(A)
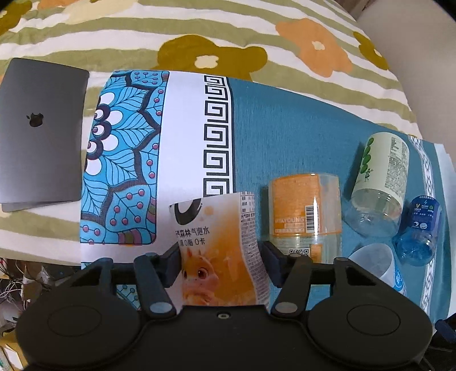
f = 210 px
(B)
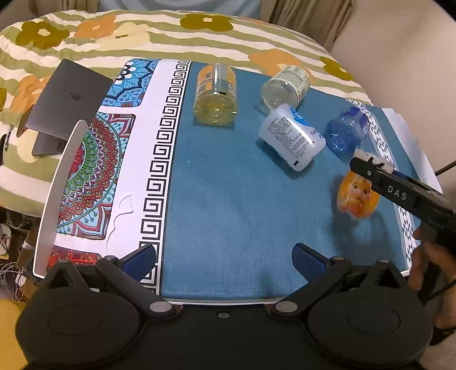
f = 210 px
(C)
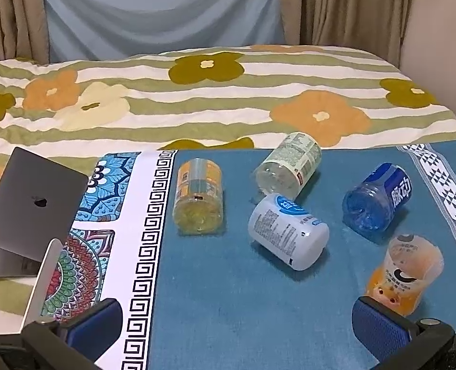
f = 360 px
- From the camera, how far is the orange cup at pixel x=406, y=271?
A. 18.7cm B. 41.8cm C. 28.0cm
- C
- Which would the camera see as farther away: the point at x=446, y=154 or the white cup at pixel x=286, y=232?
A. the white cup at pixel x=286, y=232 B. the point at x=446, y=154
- B
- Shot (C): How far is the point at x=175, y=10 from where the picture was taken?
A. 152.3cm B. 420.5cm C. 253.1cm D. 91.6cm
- A
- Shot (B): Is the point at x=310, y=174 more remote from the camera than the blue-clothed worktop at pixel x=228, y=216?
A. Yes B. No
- A
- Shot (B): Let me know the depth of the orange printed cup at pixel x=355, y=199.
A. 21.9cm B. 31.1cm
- A
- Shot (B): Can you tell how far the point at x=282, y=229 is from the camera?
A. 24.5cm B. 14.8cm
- A
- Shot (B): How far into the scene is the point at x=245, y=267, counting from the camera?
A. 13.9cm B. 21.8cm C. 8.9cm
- B
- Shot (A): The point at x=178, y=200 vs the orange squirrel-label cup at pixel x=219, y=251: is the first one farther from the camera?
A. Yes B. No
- A
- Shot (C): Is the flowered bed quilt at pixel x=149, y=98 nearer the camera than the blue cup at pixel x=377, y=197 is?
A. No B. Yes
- A
